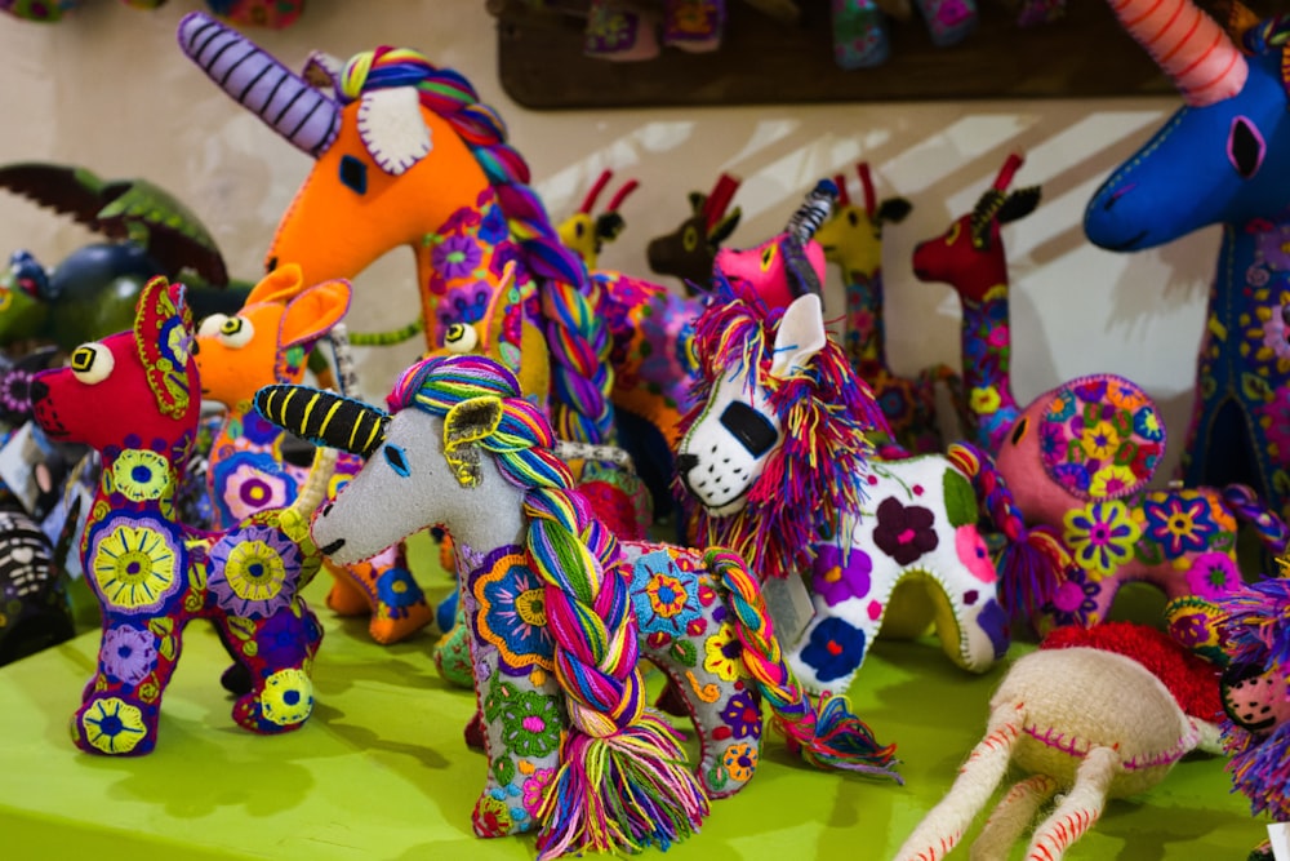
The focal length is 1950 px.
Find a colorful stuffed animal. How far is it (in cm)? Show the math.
Position in the image: (170, 557)
Endpoints: (143, 289), (244, 727)
Span in pixels = √((244 − 143)² + (727 − 289)²) = 449 px
Real span ≈ 20.5 cm
Distance = focal length × real span / span in pixels = 1950 × 20.5 / 449 = 89.0 cm
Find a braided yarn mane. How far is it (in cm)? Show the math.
Position in the image: (526, 229)
Endpoints: (406, 50), (612, 434)
Span in pixels = √((612 − 406)² + (434 − 50)²) = 436 px
Real span ≈ 24.2 cm
Distance = focal length × real span / span in pixels = 1950 × 24.2 / 436 = 108.2 cm
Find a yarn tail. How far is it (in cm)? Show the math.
Position in the image: (787, 693)
Endpoints: (704, 557), (898, 781)
Span in pixels = √((898 − 704)² + (781 − 557)²) = 296 px
Real span ≈ 13.1 cm
Distance = focal length × real span / span in pixels = 1950 × 13.1 / 296 = 86.3 cm
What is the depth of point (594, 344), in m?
1.099
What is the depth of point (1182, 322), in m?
1.189
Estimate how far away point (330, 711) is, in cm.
94.2
